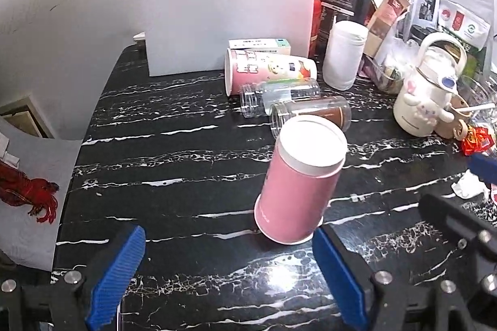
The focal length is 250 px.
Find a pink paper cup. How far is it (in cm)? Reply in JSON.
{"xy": [309, 156], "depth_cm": 19.3}
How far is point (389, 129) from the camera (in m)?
0.404
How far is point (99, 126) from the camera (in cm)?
43.2
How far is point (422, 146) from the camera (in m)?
0.375
